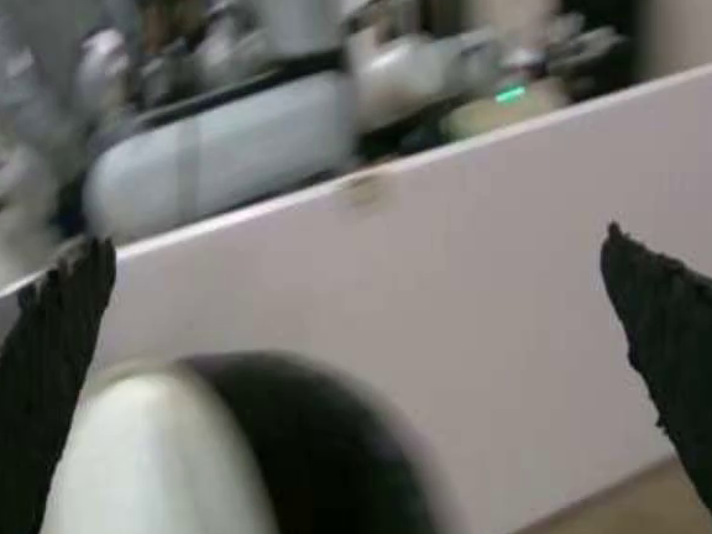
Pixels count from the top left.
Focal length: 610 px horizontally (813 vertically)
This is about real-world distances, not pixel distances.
Measure the straight-line distance from the spot at pixel (x=38, y=66) to the spot at pixel (x=560, y=59). Roughly is fine. Answer in a sentence. Answer: The distance of the spot at pixel (x=38, y=66) from the spot at pixel (x=560, y=59) is about 1519 mm.
Please determine how far apart the spot at pixel (x=179, y=166) and the spot at pixel (x=228, y=317) are. Roughly is fine. Answer in a sentence. Answer: The distance of the spot at pixel (x=179, y=166) from the spot at pixel (x=228, y=317) is about 512 mm.
The spot at pixel (x=236, y=132) — depth? Roughly is fine. Answer in a sentence. Answer: The range from the camera to the spot at pixel (x=236, y=132) is 1055 mm.
